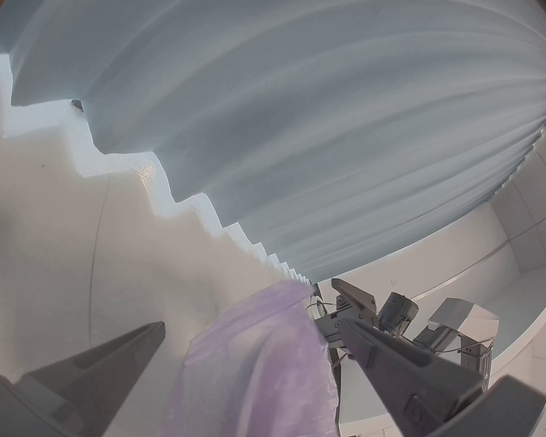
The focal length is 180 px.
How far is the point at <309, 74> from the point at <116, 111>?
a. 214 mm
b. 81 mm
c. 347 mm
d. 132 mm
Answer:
c. 347 mm
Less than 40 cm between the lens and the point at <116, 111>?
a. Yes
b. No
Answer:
a. Yes
